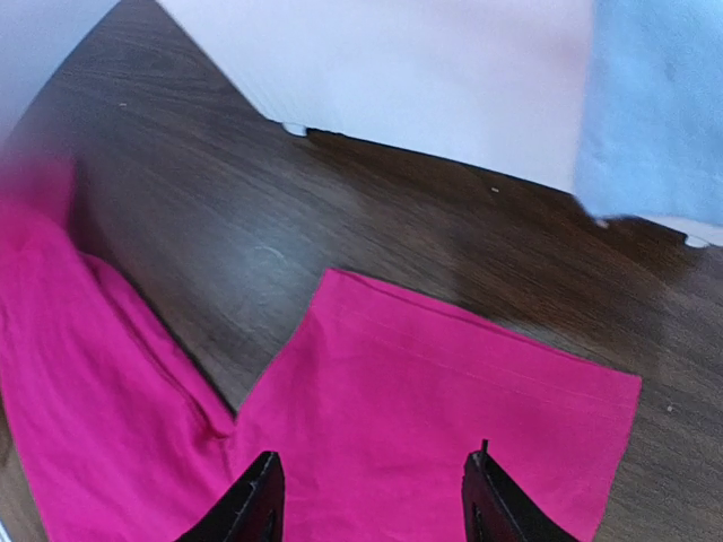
Is point (115, 75) nearer to the camera than point (562, 521), or the other way round? Reply in plain English.
Answer: Point (562, 521), by the look of it.
Is point (113, 206) more than 0.5 metres from where the picture was taken?
Answer: no
What distance is point (459, 298) from the camera at (metres)? Reply in plain English.
Answer: Somewhere near 0.181 metres.
